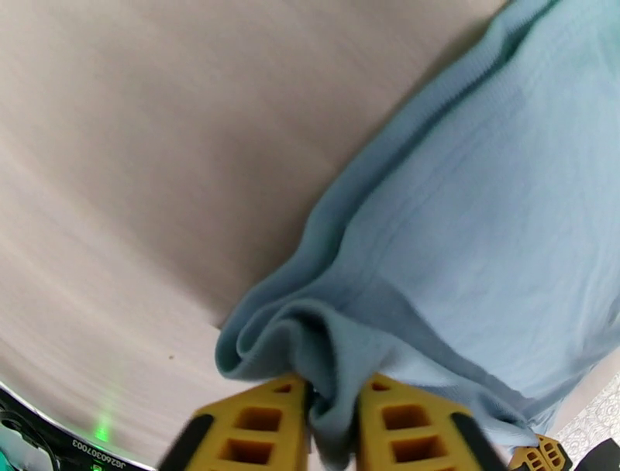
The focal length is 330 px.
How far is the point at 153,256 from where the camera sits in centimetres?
9.0

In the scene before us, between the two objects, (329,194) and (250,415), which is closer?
(250,415)

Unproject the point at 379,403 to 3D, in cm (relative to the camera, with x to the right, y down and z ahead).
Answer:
(1.4, 4.1, 6.8)

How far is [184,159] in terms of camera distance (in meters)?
0.080

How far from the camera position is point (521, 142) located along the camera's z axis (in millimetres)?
90

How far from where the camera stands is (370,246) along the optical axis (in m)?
0.093

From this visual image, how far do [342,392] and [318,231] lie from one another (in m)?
0.043

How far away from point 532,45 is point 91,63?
135mm

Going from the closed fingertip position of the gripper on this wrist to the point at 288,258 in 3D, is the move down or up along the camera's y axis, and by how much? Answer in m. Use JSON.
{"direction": "up", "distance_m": 0.040}

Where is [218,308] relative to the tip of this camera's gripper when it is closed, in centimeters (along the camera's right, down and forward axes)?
(-3.6, -2.2, 1.2)

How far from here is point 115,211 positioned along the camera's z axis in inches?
3.19

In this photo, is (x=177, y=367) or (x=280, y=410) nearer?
(x=280, y=410)

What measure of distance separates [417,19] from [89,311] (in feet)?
0.474

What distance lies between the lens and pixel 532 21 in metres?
0.075

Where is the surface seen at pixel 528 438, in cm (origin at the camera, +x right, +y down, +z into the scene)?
(20.2, 20.1, 20.7)

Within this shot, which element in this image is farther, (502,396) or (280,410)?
(502,396)

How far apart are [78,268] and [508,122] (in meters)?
0.148

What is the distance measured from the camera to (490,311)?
12.1 cm

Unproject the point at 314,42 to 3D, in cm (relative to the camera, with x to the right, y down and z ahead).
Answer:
(-0.1, -4.8, 7.3)

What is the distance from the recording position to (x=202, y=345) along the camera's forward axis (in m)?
0.109

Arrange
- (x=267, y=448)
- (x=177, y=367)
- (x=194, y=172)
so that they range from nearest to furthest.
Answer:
(x=267, y=448)
(x=194, y=172)
(x=177, y=367)

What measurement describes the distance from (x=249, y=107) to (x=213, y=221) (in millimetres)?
33

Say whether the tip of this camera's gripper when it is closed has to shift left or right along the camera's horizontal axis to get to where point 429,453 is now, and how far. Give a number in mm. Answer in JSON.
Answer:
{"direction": "right", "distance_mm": 22}

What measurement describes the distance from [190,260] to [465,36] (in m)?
0.110

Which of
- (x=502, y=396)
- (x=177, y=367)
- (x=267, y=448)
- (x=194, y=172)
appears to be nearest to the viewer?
(x=267, y=448)

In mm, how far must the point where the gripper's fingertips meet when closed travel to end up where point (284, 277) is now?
37

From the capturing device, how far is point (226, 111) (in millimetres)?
77
